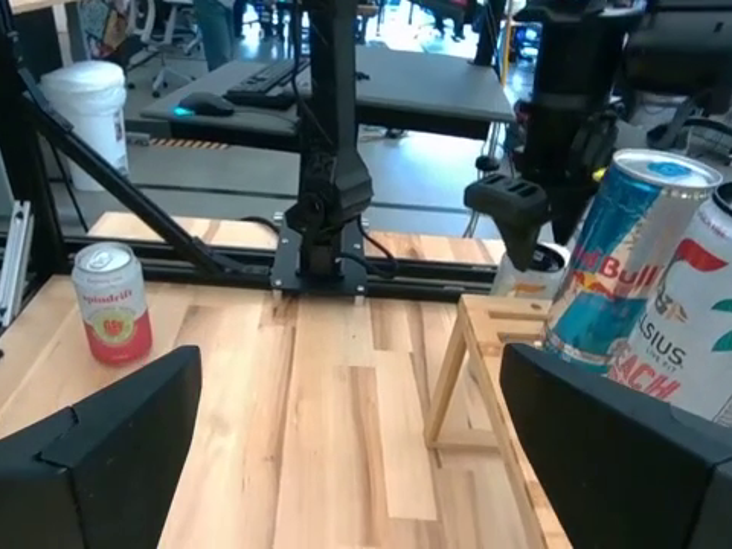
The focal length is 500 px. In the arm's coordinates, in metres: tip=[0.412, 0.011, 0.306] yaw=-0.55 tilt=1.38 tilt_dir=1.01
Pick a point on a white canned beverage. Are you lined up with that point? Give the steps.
White canned beverage: pixel (708, 356)
Going straight down, the gripper lands: below the picture
Error right in the picture ≈ 0.141 m
Error up in the picture ≈ 0.057 m
Picture right, in the arm's axes = (cos(yaw), sin(yaw)) = (cos(-0.55), sin(-0.55)) = (0.853, -0.523)
Picture up, in the arm's axes = (-sin(yaw), cos(yaw)) = (0.523, 0.853)
Move = error right × picture right + error up × picture up = 0.141 × (0.853, -0.523) + 0.057 × (0.523, 0.853) = (0.150, -0.025) m
Target = tip + move = (0.412, 0.011) + (0.150, -0.025) = (0.562, -0.014) m
Length of the move = √(0.150² + (-0.025)²) = 0.152 m
Lined up (within 0.02 m)? 0.152 ≥ 0.02, so no
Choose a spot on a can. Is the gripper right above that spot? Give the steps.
Can: pixel (109, 282)
Going straight down, the gripper lands: below the picture
Error right in the picture ≈ -0.193 m
Error up in the picture ≈ 0.317 m
Picture right, in the arm's axes = (cos(yaw), sin(yaw)) = (cos(-0.55), sin(-0.55)) = (0.853, -0.523)
Picture up, in the arm's axes = (-sin(yaw), cos(yaw)) = (0.523, 0.853)
Move = error right × picture right + error up × picture up = -0.193 × (0.853, -0.523) + 0.317 × (0.523, 0.853) = (0.001, 0.371) m
Target = tip + move = (0.412, 0.011) + (0.001, 0.371) = (0.413, 0.382) m
Length of the move = √(0.001² + 0.371²) = 0.371 m
Lined up (within 0.02 m)? 0.371 ≥ 0.02, so no
